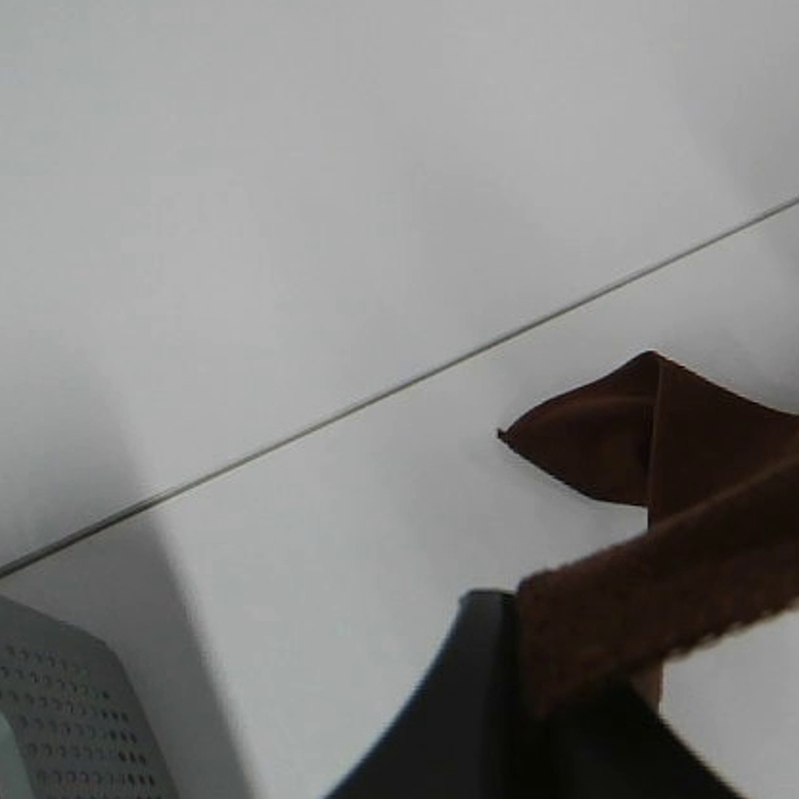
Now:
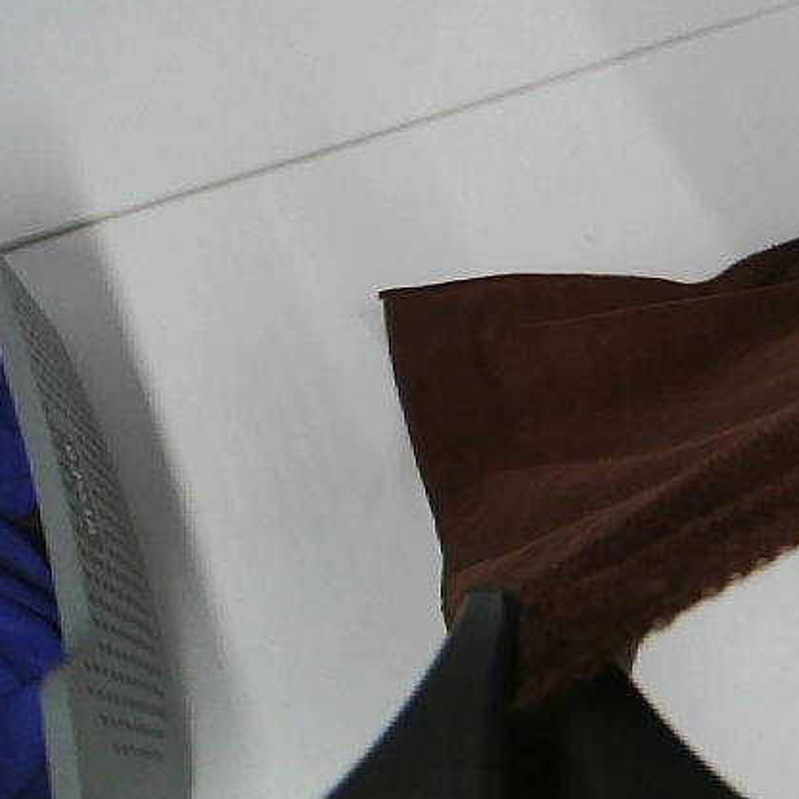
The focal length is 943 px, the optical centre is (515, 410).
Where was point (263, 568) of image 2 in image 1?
out of view
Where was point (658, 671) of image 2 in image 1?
out of view
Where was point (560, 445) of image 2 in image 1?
hidden
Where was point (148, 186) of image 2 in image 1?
[212, 451]
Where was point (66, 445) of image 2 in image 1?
out of view
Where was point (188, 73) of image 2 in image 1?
[250, 302]
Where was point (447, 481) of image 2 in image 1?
out of view
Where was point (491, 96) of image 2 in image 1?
[604, 294]
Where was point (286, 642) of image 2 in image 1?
out of view
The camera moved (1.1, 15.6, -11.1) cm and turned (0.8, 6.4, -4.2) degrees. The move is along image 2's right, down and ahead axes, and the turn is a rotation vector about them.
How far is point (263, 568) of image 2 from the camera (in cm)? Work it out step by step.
Match in image 1: out of view, so can't triangulate
Estimated depth ≈ 51.3 cm
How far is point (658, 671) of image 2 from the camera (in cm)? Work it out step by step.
Match in image 1: out of view, so can't triangulate
Estimated depth ≈ 50.4 cm
